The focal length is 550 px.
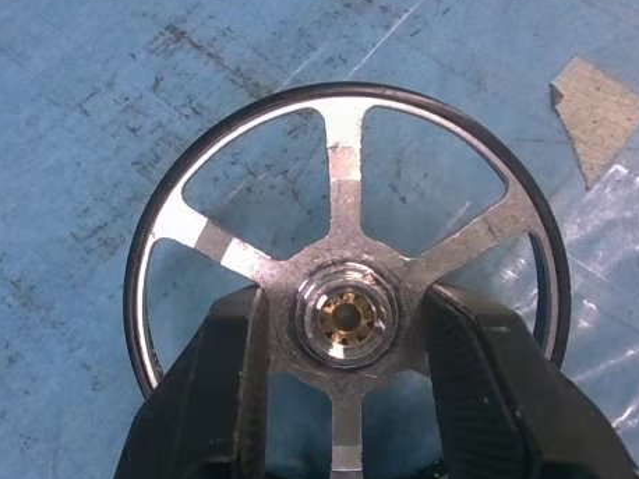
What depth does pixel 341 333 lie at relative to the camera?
11.1 cm

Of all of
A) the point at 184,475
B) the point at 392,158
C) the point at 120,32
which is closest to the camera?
the point at 184,475

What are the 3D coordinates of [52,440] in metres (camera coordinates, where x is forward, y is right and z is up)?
(0.124, -0.063, -0.048)

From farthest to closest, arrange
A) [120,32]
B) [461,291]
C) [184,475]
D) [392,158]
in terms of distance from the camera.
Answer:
[120,32] → [392,158] → [461,291] → [184,475]

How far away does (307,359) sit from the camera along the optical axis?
0.368ft

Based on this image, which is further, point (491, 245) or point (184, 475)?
point (491, 245)

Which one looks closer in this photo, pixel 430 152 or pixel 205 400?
pixel 205 400

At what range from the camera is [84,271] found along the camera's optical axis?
0.457 ft

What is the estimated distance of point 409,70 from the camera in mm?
156

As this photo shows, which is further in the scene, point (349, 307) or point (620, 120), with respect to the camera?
point (620, 120)

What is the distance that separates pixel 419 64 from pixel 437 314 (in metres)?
0.08

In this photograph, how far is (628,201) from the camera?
137 millimetres

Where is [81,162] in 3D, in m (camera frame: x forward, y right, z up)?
(0.152, -0.067, 0.022)

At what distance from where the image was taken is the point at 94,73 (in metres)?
0.16

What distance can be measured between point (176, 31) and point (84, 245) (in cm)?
7.2

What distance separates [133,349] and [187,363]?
64 mm

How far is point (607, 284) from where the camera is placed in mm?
129

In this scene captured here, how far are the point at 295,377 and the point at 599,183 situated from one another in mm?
89

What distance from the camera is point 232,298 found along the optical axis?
0.10 metres

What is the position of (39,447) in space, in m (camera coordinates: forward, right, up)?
(0.123, -0.066, -0.049)

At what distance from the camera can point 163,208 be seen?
0.13 meters

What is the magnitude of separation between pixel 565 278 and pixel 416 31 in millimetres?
81

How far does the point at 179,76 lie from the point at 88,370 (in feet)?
0.29
